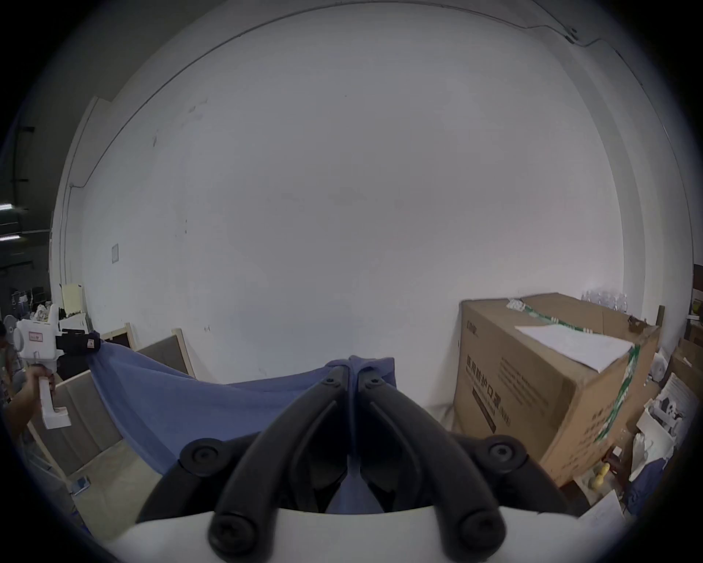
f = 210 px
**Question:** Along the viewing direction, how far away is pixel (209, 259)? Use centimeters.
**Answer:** 90.3 centimetres

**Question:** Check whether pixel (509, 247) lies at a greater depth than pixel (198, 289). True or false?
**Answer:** False

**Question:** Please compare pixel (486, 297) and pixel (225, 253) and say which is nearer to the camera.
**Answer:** Pixel (486, 297)

